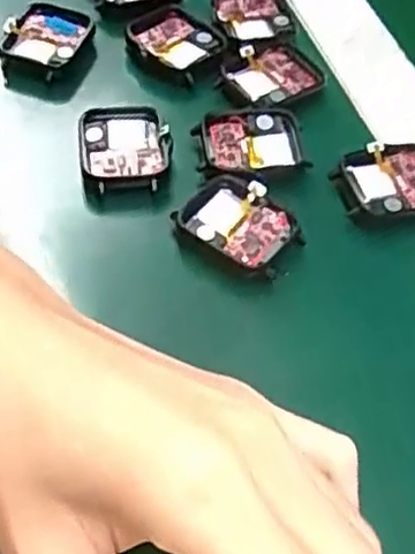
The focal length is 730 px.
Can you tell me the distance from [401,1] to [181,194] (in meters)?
0.72

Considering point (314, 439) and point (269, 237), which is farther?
point (269, 237)

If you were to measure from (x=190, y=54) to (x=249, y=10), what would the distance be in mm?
45

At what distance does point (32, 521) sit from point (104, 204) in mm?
160

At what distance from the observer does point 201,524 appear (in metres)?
0.16

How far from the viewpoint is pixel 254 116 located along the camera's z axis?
33.2cm

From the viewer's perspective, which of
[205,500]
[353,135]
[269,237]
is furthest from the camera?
[353,135]

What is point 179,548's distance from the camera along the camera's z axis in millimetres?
164

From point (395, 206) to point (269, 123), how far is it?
6.7 cm

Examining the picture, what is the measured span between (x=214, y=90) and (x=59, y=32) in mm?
81

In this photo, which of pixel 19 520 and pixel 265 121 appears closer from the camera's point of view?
pixel 19 520

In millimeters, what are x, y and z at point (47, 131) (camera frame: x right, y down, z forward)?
(-118, -107, 543)

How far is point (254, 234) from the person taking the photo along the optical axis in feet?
0.97

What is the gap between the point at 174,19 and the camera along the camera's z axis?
0.37m

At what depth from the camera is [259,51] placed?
359mm

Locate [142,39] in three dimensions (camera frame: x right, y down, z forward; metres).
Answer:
(-0.032, -0.114, 0.363)

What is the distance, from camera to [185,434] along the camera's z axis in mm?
173

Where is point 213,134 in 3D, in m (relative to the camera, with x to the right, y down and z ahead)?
(0.002, -0.062, 0.326)

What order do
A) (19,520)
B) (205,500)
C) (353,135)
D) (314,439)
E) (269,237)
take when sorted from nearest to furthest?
(205,500) < (19,520) < (314,439) < (269,237) < (353,135)

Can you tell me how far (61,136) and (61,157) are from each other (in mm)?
21

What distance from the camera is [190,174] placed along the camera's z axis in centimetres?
31.4

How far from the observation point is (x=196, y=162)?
1.049ft

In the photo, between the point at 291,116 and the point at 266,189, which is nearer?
the point at 266,189
